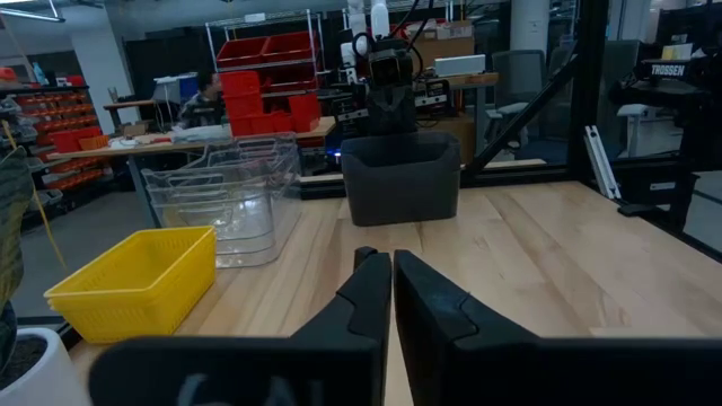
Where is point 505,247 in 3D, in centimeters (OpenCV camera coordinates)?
(19.7, 5.7, 50.5)

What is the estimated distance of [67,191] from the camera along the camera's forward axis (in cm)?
340.5

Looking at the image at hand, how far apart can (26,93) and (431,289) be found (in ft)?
14.331

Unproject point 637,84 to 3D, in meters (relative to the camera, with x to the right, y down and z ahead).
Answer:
(0.476, -0.212, 0.627)

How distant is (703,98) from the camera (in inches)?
22.94

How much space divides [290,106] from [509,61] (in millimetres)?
1936

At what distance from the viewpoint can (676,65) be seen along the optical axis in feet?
1.966

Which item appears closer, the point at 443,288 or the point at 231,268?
the point at 443,288

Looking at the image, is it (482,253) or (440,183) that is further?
(440,183)

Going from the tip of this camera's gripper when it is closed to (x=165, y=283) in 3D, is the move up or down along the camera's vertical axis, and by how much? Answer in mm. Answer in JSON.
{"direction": "down", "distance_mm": 62}

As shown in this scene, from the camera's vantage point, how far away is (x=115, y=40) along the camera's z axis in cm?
404.3

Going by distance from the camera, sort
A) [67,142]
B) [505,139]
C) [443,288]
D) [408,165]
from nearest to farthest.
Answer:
[443,288] → [408,165] → [505,139] → [67,142]

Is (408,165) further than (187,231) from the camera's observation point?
Yes

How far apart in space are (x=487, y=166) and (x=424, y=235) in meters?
0.320

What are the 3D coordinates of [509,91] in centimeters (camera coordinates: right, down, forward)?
(117.6, -92.4, 293.7)

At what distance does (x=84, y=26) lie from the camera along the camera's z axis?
405.0 centimetres

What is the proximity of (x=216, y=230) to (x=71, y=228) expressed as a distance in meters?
3.288

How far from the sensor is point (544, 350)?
0.124 feet

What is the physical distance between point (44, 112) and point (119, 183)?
0.876m

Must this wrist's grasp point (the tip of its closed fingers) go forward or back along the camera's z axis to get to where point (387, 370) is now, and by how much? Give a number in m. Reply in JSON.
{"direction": "forward", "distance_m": 0.212}

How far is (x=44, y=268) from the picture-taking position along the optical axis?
2.349m

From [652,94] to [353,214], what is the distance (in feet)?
1.794

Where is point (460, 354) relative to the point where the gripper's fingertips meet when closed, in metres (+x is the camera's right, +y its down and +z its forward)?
(0.005, 0.004, -0.052)

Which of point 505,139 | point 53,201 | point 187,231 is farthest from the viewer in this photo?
point 53,201

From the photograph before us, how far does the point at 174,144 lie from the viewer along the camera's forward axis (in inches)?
90.09

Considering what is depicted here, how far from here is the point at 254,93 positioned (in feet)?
6.661

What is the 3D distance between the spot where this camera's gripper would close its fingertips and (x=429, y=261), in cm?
39.2
